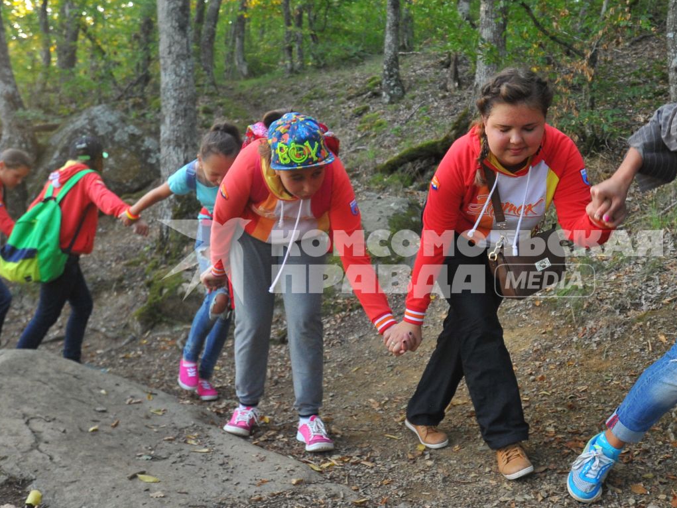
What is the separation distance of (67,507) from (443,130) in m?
7.66

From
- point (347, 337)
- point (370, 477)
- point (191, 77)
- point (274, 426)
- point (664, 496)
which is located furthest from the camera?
point (191, 77)

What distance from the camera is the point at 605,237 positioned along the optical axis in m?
2.83

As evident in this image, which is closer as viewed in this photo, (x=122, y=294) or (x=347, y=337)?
(x=347, y=337)

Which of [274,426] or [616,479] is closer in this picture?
[616,479]

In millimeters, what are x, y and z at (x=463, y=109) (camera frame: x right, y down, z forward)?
(1821, -2078, 9490)

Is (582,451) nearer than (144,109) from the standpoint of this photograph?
Yes

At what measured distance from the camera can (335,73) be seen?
16.6 m

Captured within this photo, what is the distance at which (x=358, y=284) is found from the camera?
3.68 metres

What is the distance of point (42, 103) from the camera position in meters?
15.8

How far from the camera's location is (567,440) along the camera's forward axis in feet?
11.8

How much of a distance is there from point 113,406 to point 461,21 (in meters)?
7.17

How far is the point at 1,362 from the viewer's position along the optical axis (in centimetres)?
438

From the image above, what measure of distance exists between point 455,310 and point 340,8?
15899mm

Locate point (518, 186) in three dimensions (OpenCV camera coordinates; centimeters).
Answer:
(90, -34, 323)

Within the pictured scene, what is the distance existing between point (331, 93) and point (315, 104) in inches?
23.7

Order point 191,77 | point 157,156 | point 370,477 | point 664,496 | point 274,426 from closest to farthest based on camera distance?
point 664,496 → point 370,477 → point 274,426 → point 191,77 → point 157,156

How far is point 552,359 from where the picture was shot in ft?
15.6

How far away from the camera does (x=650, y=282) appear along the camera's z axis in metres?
5.07

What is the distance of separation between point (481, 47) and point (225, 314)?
4662 millimetres

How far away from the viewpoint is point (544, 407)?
407cm

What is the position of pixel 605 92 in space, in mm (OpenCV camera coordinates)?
(3139, -1896, 7549)

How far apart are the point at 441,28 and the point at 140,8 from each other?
7.68 metres
